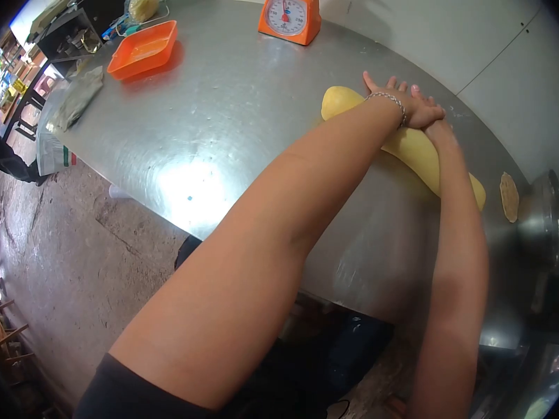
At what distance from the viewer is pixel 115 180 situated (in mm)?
286

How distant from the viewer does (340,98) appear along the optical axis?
280mm

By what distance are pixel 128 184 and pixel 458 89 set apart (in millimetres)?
777

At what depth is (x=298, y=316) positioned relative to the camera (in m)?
0.535

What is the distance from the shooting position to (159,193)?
290mm

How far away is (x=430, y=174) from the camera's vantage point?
0.963 ft

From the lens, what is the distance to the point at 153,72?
326 mm

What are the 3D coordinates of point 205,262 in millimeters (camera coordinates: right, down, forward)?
(-52, 37, 141)

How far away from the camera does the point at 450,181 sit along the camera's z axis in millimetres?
254

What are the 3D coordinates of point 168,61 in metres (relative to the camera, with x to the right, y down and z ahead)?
(-0.238, -0.315, 0.331)

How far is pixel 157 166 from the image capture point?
11.59 inches

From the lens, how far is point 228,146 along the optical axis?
0.306m

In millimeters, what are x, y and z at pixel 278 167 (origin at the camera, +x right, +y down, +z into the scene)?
(-1, -35, 177)

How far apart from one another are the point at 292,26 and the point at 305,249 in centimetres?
44.3

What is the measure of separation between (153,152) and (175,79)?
0.542ft
